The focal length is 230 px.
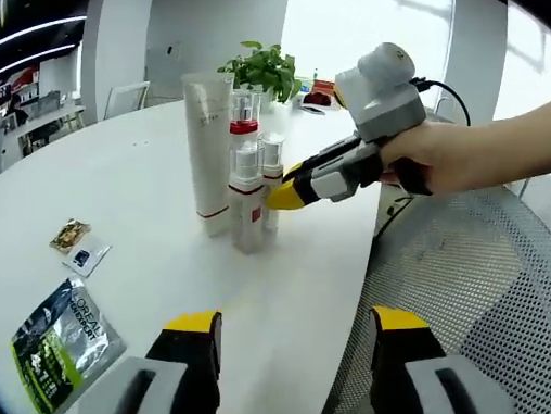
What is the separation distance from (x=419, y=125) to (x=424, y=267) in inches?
5.83

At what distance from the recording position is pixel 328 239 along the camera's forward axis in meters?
0.297

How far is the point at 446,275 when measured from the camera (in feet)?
0.547

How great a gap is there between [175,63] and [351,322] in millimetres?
3544

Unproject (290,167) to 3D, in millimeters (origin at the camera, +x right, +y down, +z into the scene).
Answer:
(30, -82, 477)

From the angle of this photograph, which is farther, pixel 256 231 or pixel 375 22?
pixel 375 22

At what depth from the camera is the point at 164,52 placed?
99.76 inches

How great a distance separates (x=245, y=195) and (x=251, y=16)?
2.821 metres

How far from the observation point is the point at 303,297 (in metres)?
0.218

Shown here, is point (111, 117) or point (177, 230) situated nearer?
point (177, 230)

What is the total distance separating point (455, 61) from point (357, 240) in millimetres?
2430

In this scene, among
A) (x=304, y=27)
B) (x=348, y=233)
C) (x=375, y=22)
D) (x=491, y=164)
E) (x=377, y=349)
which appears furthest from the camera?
(x=304, y=27)

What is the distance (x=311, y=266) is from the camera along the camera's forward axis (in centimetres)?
25.4

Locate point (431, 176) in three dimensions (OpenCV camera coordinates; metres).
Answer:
(0.135, -0.027, 0.166)

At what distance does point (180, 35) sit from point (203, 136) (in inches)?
133.69

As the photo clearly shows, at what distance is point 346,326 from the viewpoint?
0.190m

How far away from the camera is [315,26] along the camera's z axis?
1.852 meters

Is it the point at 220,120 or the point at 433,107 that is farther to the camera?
the point at 433,107

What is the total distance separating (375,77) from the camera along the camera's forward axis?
14.5cm

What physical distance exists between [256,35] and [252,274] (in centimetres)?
274.8

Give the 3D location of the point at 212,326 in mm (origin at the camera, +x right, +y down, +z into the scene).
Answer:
(-29, 53, 90)

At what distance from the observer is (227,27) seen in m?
2.129

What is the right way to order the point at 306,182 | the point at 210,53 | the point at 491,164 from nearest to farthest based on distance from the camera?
the point at 491,164 < the point at 306,182 < the point at 210,53
